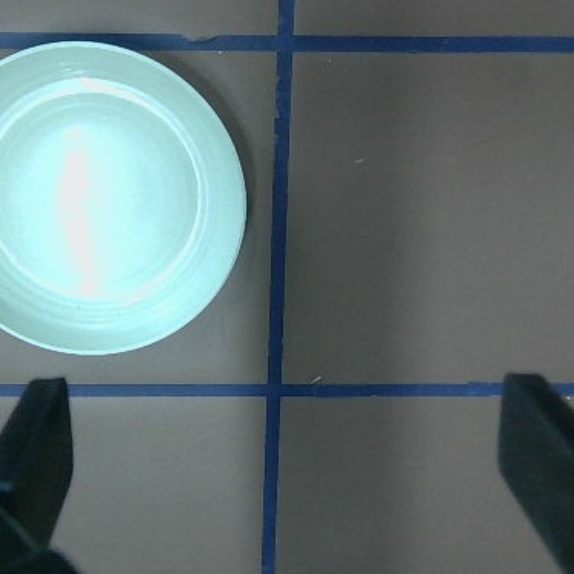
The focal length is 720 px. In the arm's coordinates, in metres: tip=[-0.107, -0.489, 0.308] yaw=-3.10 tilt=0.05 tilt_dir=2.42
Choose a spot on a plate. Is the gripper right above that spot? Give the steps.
Plate: pixel (86, 179)
Spot straight below the gripper: (244, 162)
Gap right in the image ≈ -0.101 m
Gap up in the image ≈ -0.009 m
Image right, in the arm's axes = (cos(yaw), sin(yaw)) = (cos(-3.10), sin(-3.10)) = (-0.999, -0.042)
Image up, in the arm's axes = (-sin(yaw), cos(yaw)) = (0.042, -0.999)
Move = gap right · image right + gap up · image up = -0.101 · (-0.999, -0.042) + (-0.009) · (0.042, -0.999) = (0.101, 0.013) m
Target = tip + move = (-0.107, -0.489) + (0.101, 0.013) = (-0.006, -0.476) m
Distance to move = √(0.101² + 0.013²) = 0.102 m
Lined up (within 0.02 m)? 0.102 ≥ 0.02, so no
